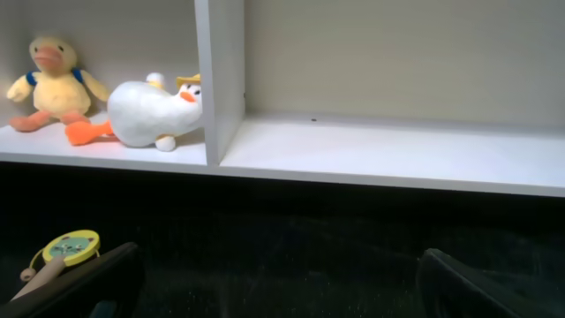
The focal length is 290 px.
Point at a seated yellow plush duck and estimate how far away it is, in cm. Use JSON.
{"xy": [48, 79], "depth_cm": 37.7}
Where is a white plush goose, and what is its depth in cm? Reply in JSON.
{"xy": [151, 115], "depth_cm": 31.0}
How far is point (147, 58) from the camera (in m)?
0.431
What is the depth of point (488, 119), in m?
0.465
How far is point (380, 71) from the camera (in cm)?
44.2
